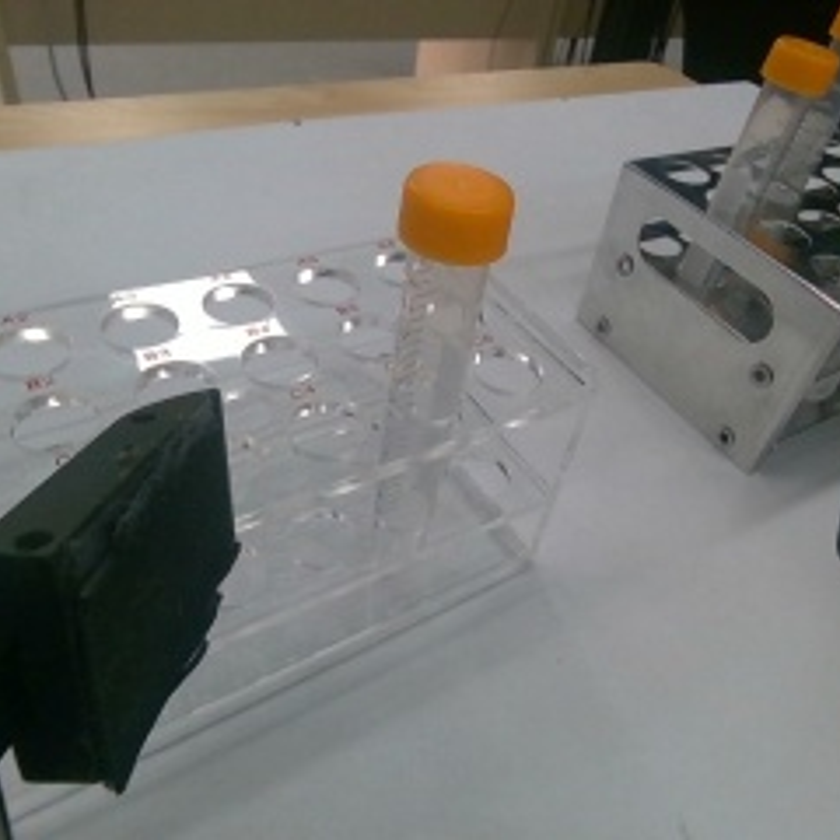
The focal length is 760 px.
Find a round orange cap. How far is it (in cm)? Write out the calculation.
Location: (799, 64)
Opposite edges: (771, 54), (829, 77)
Apparent span = sqrt((829 - 771)^2 + (77 - 54)^2) = 62 px
Actual span: about 1.9 cm
Depth = focal length * actual span / apparent span = 760 * 1.9 / 62 = 23.3 cm
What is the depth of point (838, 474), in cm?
28.5
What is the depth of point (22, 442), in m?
0.146
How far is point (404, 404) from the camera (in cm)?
16.3
